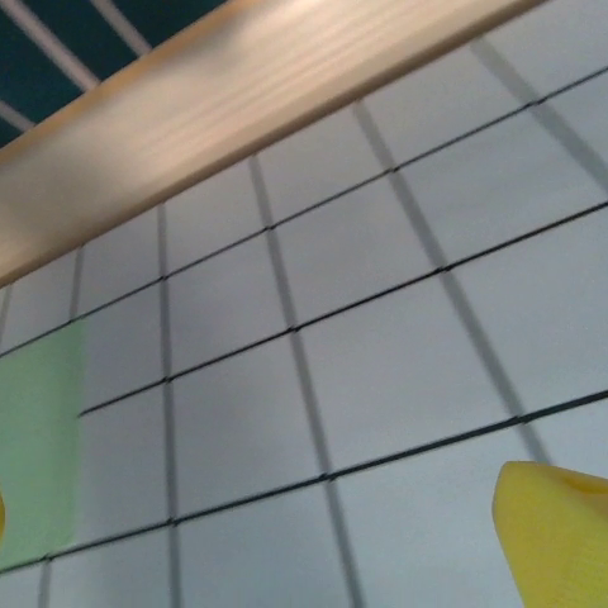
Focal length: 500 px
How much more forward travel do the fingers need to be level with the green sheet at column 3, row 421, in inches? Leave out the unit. 10.7
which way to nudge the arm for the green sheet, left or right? left
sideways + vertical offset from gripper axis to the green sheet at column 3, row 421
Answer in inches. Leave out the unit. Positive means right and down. (-7.9, 8.1)
